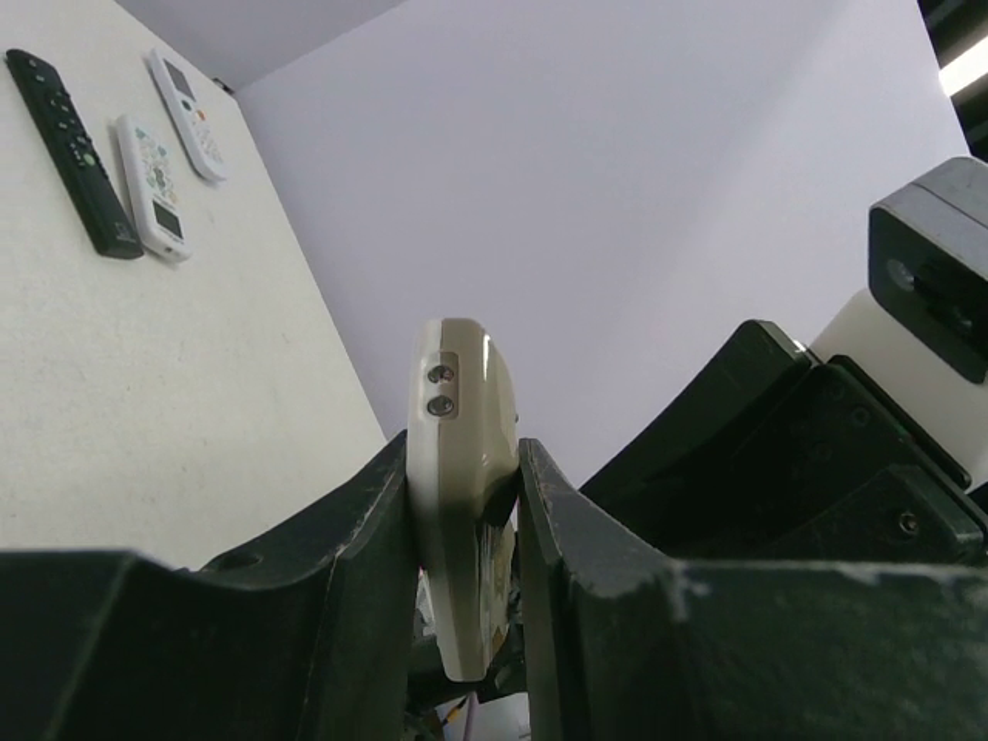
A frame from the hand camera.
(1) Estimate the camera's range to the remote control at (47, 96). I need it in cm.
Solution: 42 cm
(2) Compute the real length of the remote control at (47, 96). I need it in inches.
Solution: 6 in
